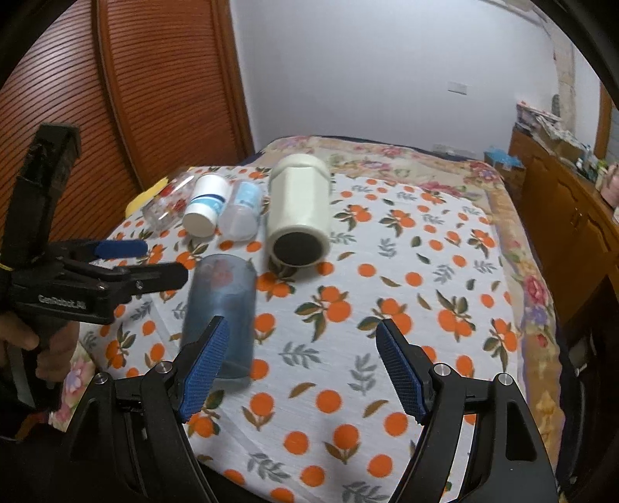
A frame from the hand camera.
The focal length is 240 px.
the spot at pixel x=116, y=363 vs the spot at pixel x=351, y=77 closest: the spot at pixel x=116, y=363
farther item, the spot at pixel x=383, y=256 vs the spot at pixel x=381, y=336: the spot at pixel x=383, y=256
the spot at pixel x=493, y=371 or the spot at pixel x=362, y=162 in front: the spot at pixel x=493, y=371
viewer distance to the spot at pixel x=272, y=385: 18 cm
